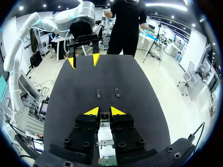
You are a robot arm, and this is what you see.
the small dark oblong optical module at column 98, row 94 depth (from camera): 39 cm
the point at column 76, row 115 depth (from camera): 31 cm
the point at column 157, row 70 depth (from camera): 186 cm
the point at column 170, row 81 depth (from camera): 156 cm
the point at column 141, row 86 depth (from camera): 43 cm
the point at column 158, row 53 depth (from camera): 264 cm
